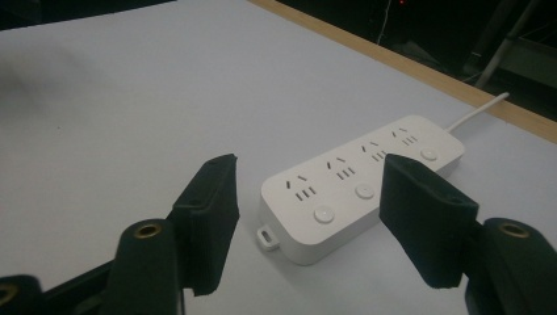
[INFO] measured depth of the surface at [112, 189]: 24.9 centimetres
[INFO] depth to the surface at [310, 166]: 24.3 centimetres
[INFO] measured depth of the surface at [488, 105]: 34.8 centimetres
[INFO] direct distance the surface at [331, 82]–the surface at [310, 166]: 20.2 centimetres
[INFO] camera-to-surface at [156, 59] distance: 41.3 centimetres
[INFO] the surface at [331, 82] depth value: 40.3 centimetres
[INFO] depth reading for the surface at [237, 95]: 36.4 centimetres
